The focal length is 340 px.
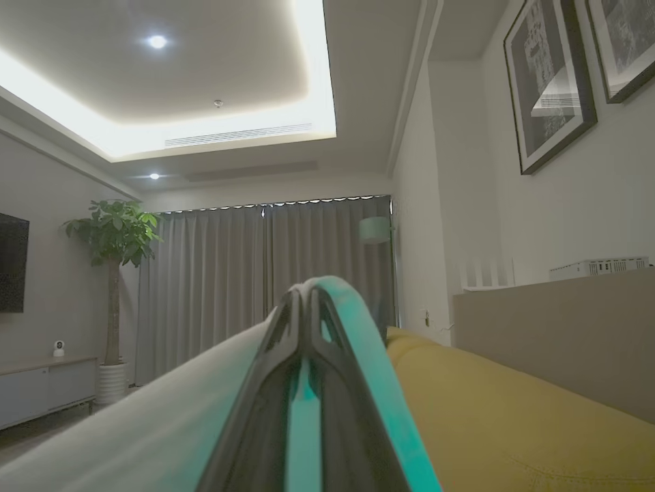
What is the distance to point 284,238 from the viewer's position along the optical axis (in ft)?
12.800

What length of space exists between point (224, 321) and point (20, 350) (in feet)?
6.097

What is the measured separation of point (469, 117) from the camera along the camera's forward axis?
6.207ft

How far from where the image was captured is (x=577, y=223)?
1162mm

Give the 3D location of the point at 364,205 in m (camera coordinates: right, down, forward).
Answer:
(0.416, -0.456, 3.918)

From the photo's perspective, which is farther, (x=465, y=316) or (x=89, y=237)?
(x=89, y=237)

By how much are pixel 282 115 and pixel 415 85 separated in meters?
1.112

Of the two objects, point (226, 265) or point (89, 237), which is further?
point (226, 265)

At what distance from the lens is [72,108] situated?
2.662m

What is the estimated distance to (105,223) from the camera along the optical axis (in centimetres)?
309.3

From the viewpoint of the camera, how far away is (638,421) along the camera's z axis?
1.445 feet

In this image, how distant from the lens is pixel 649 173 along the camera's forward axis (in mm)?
876

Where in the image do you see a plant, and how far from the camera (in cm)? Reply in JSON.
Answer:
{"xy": [114, 233], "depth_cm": 317.0}

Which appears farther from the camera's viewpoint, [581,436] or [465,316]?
[465,316]

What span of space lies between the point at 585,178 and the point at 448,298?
30.88 inches

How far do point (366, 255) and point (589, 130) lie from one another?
2759 mm

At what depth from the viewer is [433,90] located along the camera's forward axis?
1.937 m

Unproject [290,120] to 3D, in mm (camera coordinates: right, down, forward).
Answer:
(-327, -1079, 2982)
